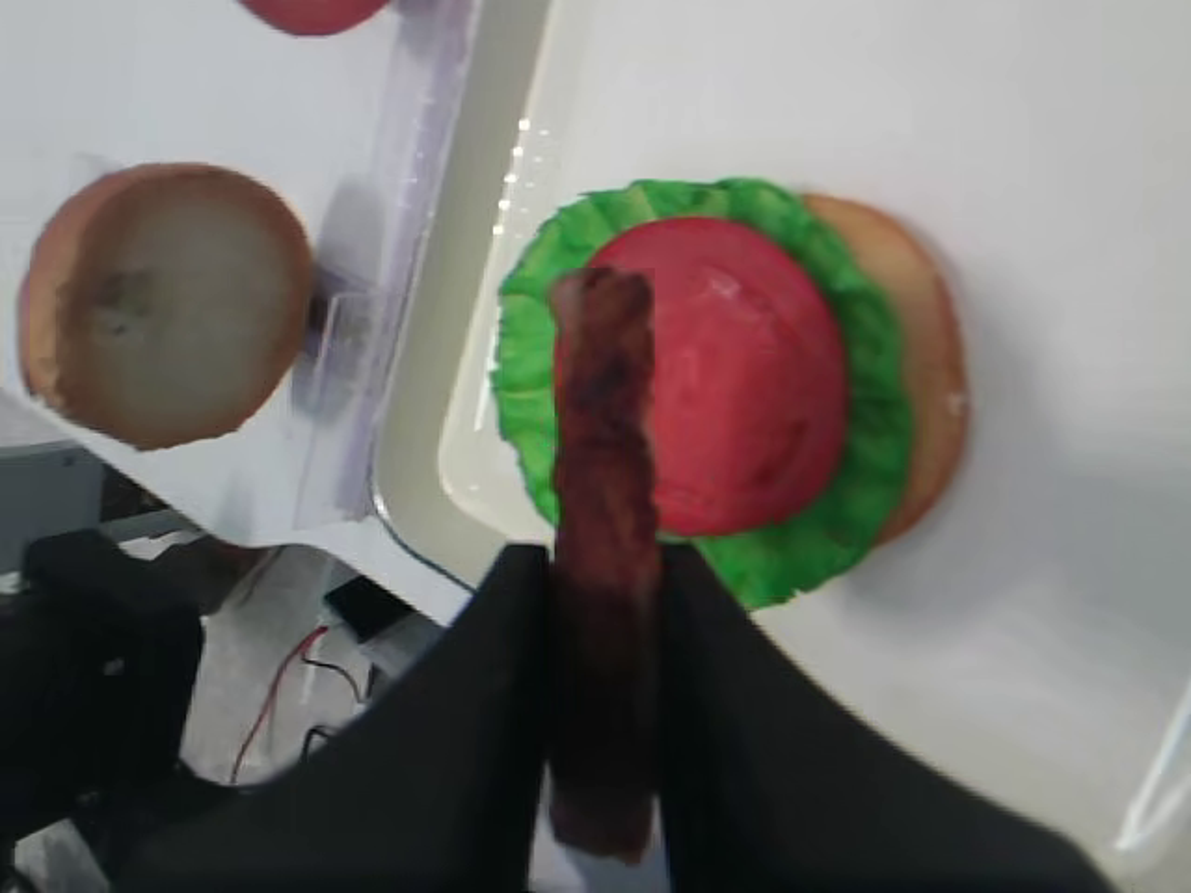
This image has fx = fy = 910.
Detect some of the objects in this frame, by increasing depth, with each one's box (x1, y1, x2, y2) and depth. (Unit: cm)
brown toy bread bun: [804, 195, 970, 541], 21.9 cm
red toy tomato slice: [590, 218, 847, 536], 22.8 cm
white plastic tray: [378, 0, 1191, 893], 23.3 cm
brown toy bread bun: [20, 164, 314, 450], 27.6 cm
clear plastic part: [294, 0, 478, 528], 32.2 cm

